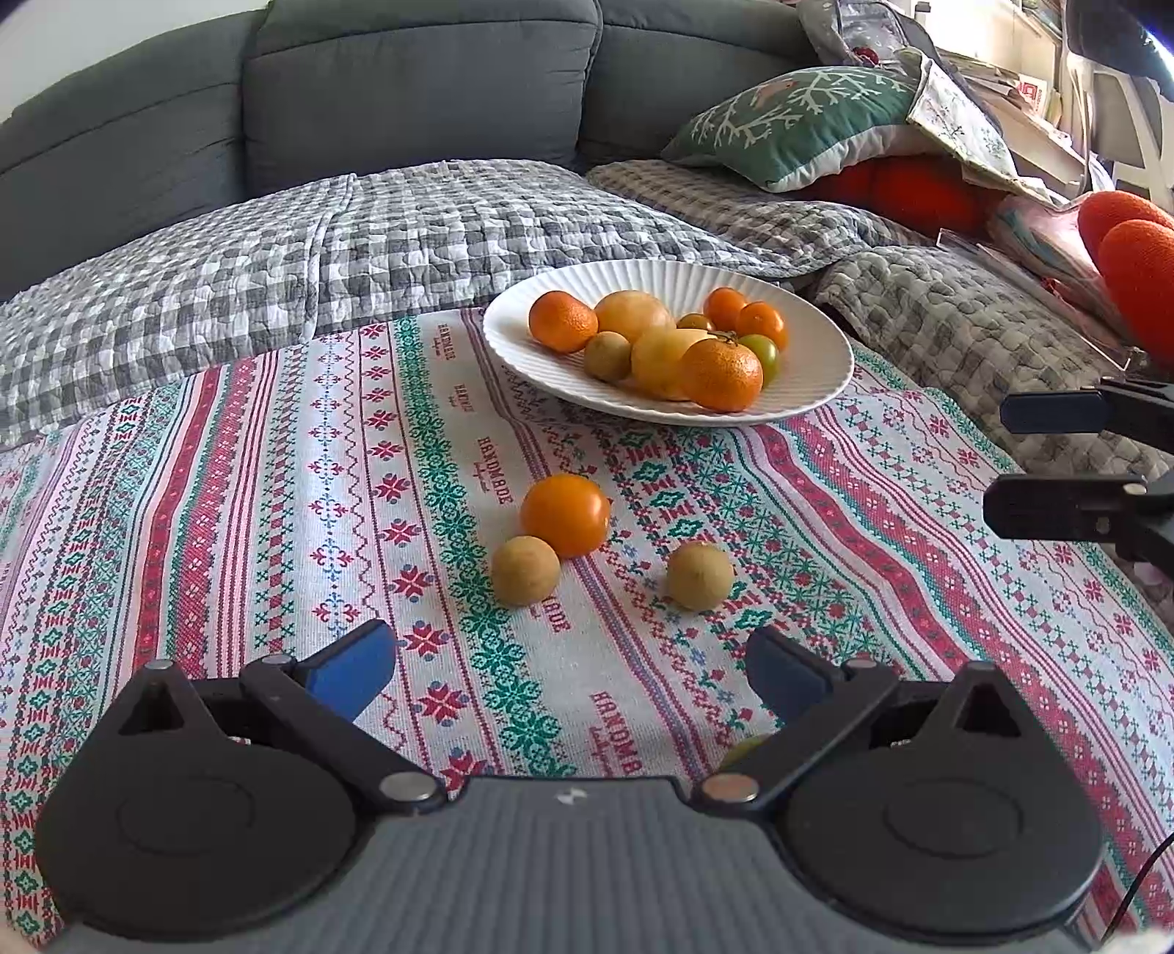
Hit the patterned cloth located at column 230, row 514 sideways toward the farthest side edge of the frame. Which way is that, left or right? right
Suppose the white ribbed plate located at column 817, row 359 gets nudged to the left in the picture; would it end up more centred? yes
